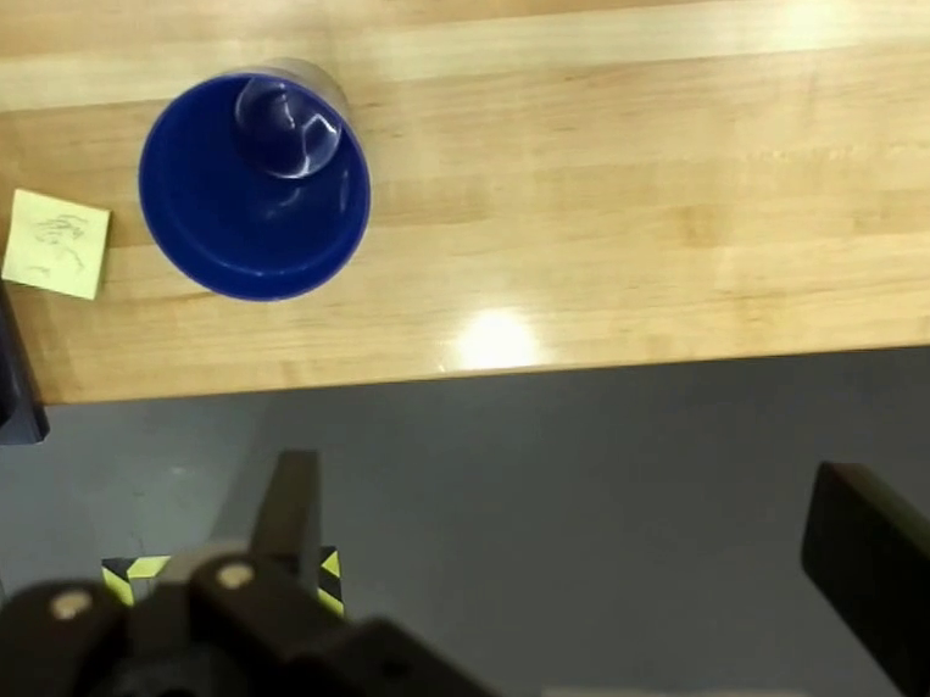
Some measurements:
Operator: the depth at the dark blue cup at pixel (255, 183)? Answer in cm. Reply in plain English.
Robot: Relative to the camera, the dark blue cup at pixel (255, 183) sits at a depth of 46.3 centimetres.
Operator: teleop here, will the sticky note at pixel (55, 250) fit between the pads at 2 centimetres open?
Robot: no
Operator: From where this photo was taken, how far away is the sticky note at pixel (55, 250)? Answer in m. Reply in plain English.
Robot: The sticky note at pixel (55, 250) lies at roughly 0.495 metres from the camera.
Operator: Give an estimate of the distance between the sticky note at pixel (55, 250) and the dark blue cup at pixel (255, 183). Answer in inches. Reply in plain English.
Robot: A string stretched from the sticky note at pixel (55, 250) to the dark blue cup at pixel (255, 183) would measure 4.9 inches.
